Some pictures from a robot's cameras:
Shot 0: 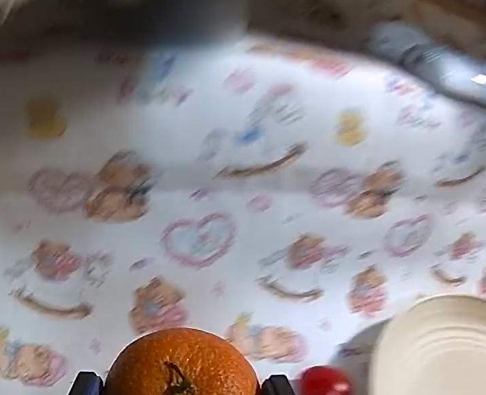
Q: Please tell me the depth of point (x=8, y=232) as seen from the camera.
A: approx. 16.9 cm
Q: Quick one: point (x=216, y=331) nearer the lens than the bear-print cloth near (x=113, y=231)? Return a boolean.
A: false
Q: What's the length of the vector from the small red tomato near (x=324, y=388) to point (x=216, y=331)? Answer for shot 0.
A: approx. 6.8 cm
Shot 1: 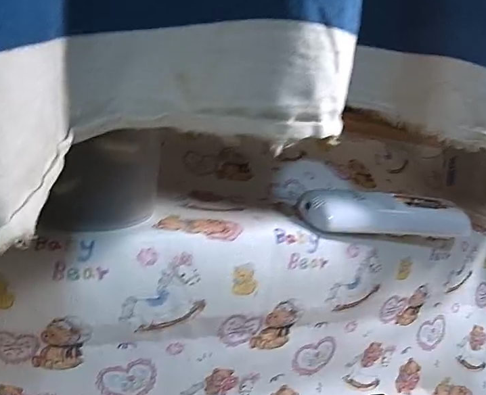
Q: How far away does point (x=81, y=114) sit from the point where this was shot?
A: approx. 15.1 cm
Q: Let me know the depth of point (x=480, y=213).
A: approx. 36.2 cm
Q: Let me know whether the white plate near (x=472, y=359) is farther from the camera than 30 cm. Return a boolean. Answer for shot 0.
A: false
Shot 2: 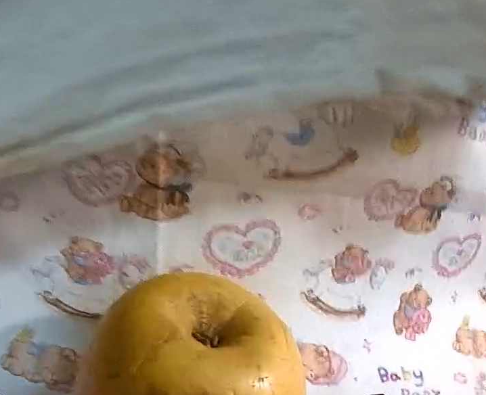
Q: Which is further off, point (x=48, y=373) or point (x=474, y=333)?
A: point (x=474, y=333)
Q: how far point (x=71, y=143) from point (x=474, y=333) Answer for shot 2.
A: approx. 26.7 cm
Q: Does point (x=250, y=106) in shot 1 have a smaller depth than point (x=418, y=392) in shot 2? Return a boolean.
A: true
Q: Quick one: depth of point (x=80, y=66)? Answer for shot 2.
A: approx. 8.2 cm
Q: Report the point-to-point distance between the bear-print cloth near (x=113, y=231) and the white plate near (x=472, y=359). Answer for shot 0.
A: approx. 22.9 cm
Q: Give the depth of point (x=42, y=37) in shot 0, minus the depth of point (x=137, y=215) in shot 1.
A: -7.0 cm
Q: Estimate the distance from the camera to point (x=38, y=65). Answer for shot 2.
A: approx. 7.9 cm
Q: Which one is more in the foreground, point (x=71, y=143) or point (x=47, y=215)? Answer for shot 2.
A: point (x=71, y=143)
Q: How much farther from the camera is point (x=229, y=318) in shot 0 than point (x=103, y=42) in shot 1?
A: 7.0 cm
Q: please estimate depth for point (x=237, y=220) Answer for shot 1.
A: approx. 24.6 cm
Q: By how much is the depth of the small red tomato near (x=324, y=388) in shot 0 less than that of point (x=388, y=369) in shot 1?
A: 13.7 cm
